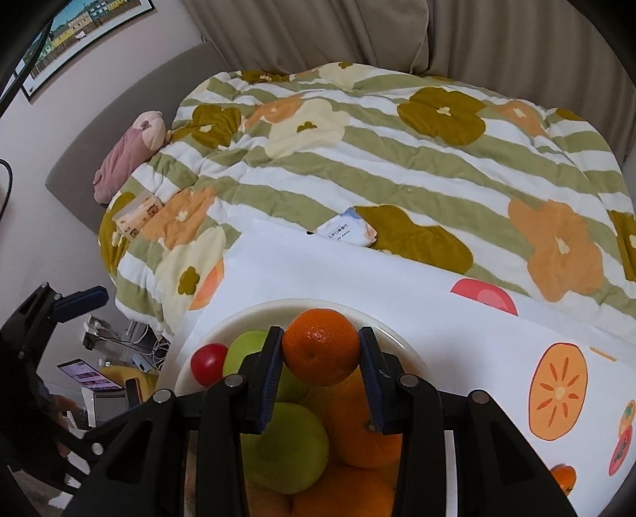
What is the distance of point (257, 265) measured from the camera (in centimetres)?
22.9

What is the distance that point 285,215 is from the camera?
0.509 metres

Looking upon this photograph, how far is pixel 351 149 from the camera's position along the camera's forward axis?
525 millimetres

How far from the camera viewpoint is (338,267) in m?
0.213

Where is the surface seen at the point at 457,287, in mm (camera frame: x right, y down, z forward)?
(118, 13, 183)

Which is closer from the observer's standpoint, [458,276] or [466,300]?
[466,300]

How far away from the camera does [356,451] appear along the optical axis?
0.327 ft

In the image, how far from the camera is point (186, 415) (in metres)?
0.062

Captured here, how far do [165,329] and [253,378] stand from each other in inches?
24.65

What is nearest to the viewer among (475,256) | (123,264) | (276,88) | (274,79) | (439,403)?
(439,403)

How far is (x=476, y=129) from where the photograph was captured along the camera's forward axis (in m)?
0.431

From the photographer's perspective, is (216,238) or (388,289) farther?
(216,238)

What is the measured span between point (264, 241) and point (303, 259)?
5.2cm

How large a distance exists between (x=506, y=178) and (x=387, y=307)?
18.93 inches

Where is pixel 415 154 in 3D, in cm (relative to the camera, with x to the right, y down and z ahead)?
(22.4, -27.3, 48.7)

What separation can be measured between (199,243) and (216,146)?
386 mm

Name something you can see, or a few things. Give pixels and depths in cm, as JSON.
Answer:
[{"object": "cream bowl", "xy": [238, 324], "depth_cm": 16.9}, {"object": "small mandarin", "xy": [320, 347], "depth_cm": 10.0}]

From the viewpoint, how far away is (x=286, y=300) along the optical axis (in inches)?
6.51
